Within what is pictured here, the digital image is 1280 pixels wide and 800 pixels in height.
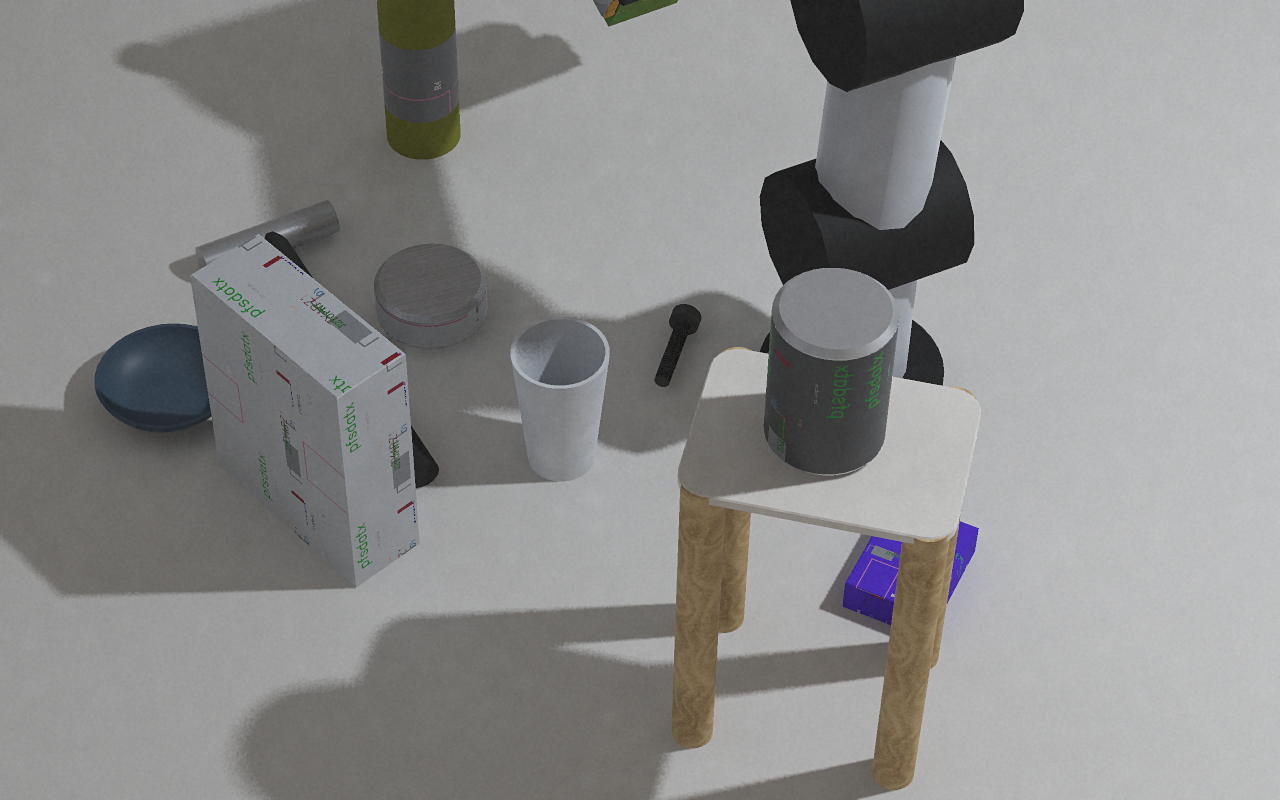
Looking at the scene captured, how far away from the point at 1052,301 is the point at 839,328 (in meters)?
0.572

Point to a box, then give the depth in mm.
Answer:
[308,408], 1814 mm

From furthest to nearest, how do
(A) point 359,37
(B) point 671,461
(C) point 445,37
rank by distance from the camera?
(A) point 359,37 > (C) point 445,37 > (B) point 671,461

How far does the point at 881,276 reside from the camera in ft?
6.156

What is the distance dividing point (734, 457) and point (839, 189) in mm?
267

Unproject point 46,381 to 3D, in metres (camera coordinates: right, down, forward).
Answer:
(-0.442, -0.014, 2.045)

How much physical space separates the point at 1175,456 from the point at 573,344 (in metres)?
0.450

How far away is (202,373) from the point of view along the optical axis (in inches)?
80.53

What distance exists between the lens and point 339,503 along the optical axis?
6.100 ft

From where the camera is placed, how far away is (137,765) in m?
1.815

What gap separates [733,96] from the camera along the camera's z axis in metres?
2.268

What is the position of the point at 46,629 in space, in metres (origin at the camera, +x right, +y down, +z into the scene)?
(-0.409, 0.158, 1.890)

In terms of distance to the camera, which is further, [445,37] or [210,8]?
[210,8]

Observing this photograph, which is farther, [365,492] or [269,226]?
[269,226]

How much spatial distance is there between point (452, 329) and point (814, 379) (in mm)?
531

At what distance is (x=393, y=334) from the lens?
6.789 feet

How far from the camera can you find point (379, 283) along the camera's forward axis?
2.069 metres

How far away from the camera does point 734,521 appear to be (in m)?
1.806
